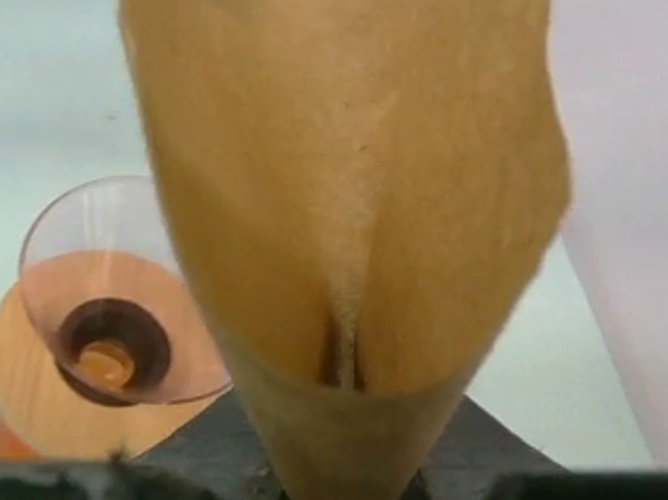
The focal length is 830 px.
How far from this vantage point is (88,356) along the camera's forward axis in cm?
43.3

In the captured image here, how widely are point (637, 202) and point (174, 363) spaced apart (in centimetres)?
53.4

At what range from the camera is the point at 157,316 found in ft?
1.463

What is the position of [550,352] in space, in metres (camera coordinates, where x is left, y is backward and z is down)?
(-0.200, -0.768, 0.095)

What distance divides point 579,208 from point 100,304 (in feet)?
1.886

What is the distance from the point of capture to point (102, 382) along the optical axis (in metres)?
0.429

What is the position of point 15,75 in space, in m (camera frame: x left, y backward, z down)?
(0.256, -0.668, -0.141)

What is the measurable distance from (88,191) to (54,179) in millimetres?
270

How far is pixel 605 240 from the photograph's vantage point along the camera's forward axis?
830 millimetres

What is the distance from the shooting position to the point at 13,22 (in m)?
0.699

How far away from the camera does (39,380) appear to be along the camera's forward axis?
39.4 cm

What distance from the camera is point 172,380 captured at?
427mm

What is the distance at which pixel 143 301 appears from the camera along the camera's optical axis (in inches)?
17.58

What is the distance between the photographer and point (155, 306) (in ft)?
1.469

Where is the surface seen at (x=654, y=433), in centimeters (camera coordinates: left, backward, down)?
(-29.7, -76.4, 17.0)
